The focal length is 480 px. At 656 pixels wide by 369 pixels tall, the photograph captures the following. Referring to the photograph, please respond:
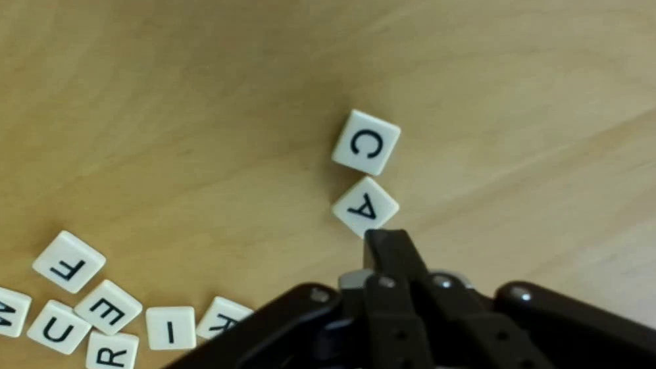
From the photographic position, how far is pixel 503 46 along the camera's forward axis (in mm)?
165

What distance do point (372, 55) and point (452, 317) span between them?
0.09 m

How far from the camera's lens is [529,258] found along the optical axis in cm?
20.2

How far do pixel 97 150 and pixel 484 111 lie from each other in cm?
13.4

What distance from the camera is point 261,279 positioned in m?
0.19

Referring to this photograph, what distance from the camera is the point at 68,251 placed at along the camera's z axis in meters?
0.17

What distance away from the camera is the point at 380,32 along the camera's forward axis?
0.517 feet

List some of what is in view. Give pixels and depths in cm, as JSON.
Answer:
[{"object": "wooden table", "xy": [141, 127], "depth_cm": 15.8}]

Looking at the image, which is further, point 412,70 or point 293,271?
point 293,271

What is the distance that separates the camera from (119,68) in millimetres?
150

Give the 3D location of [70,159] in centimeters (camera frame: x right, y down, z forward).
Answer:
(-8.7, -0.8, 15.9)

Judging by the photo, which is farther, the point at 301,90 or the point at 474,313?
the point at 301,90

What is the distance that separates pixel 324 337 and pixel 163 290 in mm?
92

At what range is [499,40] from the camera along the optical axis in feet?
0.54

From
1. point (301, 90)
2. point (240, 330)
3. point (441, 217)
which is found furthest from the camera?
point (441, 217)

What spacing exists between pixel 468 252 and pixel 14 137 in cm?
17.0

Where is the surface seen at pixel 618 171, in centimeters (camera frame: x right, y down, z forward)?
(11.1, -0.5, 19.1)

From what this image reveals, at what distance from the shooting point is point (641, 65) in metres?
0.17
